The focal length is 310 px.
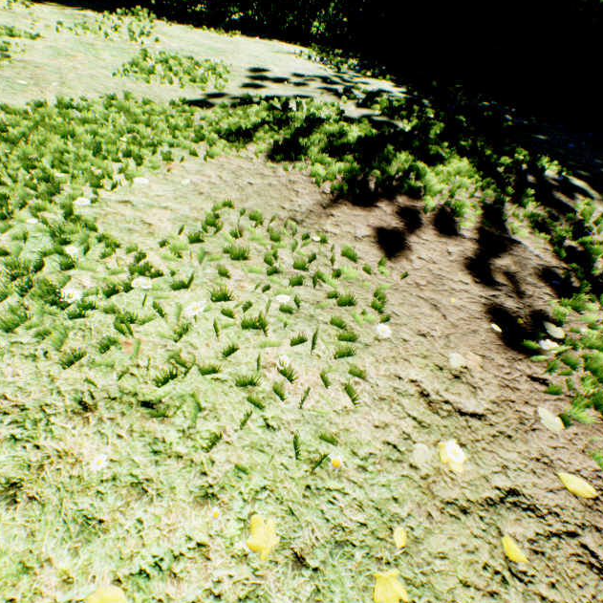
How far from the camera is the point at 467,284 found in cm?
215

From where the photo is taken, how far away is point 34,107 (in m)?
3.06

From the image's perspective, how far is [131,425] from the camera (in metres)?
1.15

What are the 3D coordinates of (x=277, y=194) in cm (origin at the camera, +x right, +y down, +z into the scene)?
(-21, -92, 263)

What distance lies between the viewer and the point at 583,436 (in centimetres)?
135

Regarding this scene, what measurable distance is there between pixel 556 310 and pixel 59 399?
273 cm

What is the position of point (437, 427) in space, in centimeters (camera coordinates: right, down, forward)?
(58, 53, 130)

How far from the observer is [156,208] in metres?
2.20

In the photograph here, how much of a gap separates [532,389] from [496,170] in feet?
10.3

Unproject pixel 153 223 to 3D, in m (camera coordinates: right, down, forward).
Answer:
(-1.00, -0.53, 2.07)

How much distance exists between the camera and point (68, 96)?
3552 millimetres

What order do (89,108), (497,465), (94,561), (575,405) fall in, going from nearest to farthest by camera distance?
(94,561) → (497,465) → (575,405) → (89,108)

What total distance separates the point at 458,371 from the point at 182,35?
28.0 ft

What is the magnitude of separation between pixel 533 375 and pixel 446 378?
52cm

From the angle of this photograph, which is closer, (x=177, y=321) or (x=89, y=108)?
(x=177, y=321)

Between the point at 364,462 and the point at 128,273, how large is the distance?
1.51 m

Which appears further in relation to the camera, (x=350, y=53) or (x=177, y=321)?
(x=350, y=53)

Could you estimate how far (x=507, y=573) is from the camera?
986 millimetres

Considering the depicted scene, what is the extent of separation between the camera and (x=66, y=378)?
123cm

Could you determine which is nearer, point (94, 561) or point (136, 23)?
point (94, 561)

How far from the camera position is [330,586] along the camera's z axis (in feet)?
3.02

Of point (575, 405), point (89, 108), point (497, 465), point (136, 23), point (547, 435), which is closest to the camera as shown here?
point (497, 465)

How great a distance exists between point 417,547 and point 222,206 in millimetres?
2107
